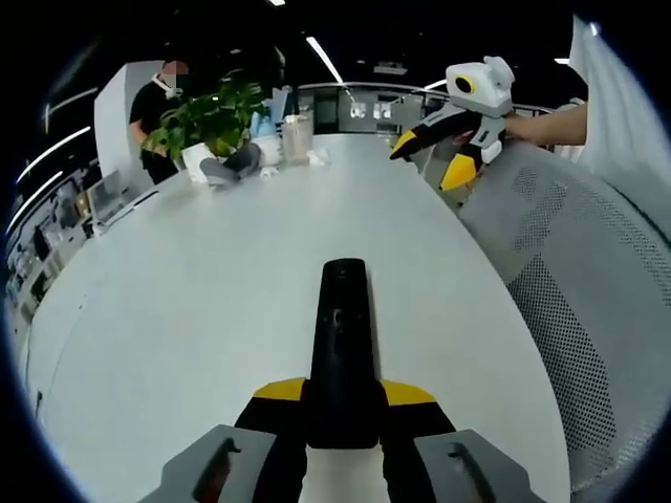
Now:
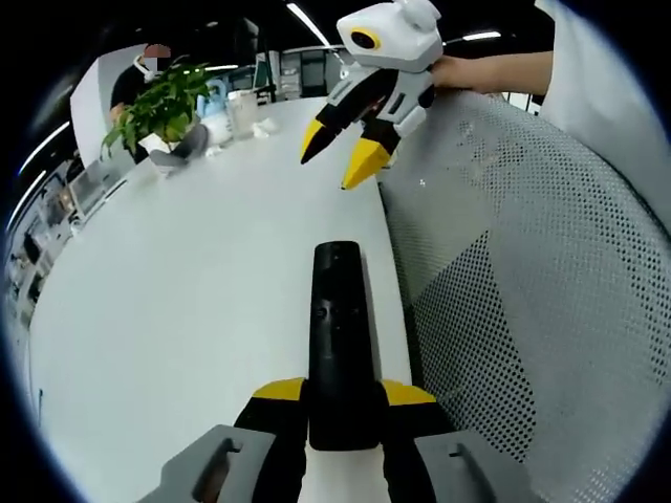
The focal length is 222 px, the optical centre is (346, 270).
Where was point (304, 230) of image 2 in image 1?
[415, 249]
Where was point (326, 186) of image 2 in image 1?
[412, 215]
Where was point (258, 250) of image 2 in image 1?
[381, 264]
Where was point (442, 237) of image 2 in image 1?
[514, 259]
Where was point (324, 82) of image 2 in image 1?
[337, 119]
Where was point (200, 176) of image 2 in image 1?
[265, 192]
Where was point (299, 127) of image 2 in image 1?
[348, 161]
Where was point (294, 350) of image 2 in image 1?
[452, 342]
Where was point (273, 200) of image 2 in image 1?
[370, 222]
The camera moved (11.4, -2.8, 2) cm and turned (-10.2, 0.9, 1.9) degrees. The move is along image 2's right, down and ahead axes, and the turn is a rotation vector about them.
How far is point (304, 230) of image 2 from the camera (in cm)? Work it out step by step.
In image 1: (415, 249)
Lens distortion: small
With the camera's turn undone = (415, 249) rotated by (10.2, -0.9, -1.9) degrees = (412, 206)
Parallax in x = 412 − 304 = 108 px
Pixels from centre = 412 − 346 = 66 px
Depth = (focal length × move right − pixels from centre × move ahead) / parallax = (222 × 11.4 − 66 × 2) / 108 = (2530.8 − 132) / 108 = 2398.8 / 108 = 22.2 cm
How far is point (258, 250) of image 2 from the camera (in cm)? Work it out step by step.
In image 1: (381, 264)
Lens distortion: small
With the camera's turn undone = (381, 264) rotated by (10.2, -0.9, -1.9) degrees = (377, 223)
Parallax in x = 377 − 258 = 119 px
Pixels from centre = 377 − 346 = 31 px
Depth = (focal length × move right − pixels from centre × move ahead) / parallax = (222 × 11.4 − 31 × 2) / 119 = (2530.8 − 62) / 119 = 2468.8 / 119 = 20.7 cm
